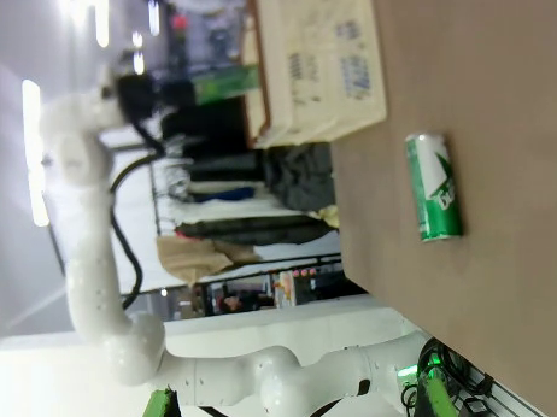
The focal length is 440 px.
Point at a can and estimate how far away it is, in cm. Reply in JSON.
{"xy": [439, 215], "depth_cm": 48.8}
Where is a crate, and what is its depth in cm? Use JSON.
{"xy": [310, 30], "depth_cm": 62.7}
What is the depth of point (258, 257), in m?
1.897
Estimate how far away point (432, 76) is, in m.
0.508
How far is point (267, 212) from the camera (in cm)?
178.8
